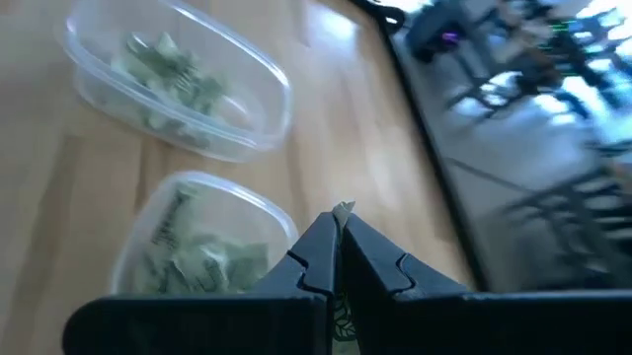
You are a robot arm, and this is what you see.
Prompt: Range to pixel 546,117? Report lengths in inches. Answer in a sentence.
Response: Measured from the camera, pixel 546,117 is 116.7 inches away.

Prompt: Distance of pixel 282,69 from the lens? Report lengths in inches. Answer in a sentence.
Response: Along the camera's viewing axis, pixel 282,69 is 13.9 inches out.

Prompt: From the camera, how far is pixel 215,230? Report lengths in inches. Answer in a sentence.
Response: In this image, the depth of pixel 215,230 is roughly 6.9 inches.

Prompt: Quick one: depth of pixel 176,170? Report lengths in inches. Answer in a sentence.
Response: From the viewpoint of this photo, pixel 176,170 is 8.7 inches away.

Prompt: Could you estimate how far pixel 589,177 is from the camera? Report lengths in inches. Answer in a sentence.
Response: Seen from the camera, pixel 589,177 lies at a depth of 98.8 inches.

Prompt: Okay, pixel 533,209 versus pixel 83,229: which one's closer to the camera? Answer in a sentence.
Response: Of pixel 533,209 and pixel 83,229, the one in front from the camera's view is pixel 83,229.

